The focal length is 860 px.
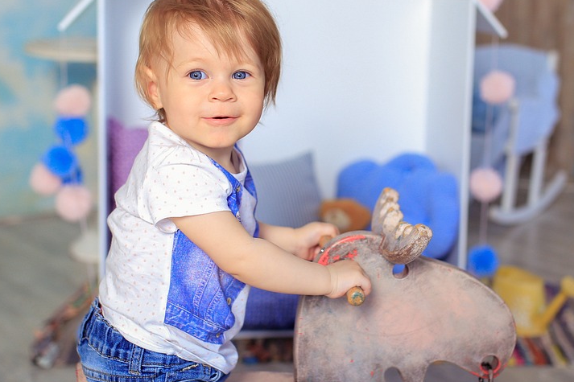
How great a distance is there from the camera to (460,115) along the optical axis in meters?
2.31

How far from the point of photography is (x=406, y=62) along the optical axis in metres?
2.48

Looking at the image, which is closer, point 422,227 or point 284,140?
point 422,227

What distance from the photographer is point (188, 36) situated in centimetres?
110

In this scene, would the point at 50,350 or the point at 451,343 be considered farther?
the point at 50,350

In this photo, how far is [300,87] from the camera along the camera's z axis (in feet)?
7.81

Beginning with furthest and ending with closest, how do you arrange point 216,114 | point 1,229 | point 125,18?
point 1,229, point 125,18, point 216,114

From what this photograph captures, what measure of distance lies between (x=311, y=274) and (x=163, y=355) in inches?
8.7

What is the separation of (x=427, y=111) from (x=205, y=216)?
1.56m

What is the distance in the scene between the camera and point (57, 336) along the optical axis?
227 cm

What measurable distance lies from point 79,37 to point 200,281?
7.86ft

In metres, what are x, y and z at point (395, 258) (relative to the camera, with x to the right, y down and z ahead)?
(0.15, 0.09, 1.19)

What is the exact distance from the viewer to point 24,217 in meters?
3.45

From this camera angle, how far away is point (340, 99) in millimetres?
2450

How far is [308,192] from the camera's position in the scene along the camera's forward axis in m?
2.29

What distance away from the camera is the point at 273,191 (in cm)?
220

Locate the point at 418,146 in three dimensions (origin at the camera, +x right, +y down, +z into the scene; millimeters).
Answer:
(396, -134, 2562)

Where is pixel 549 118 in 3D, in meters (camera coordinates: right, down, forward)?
(1.11, -0.31, 3.56)

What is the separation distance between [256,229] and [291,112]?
118 cm

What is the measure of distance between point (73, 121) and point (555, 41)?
2.90 meters

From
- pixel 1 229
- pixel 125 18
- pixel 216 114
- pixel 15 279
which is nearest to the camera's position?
pixel 216 114

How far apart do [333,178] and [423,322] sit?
1.30m

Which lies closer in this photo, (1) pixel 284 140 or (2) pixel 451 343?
(2) pixel 451 343
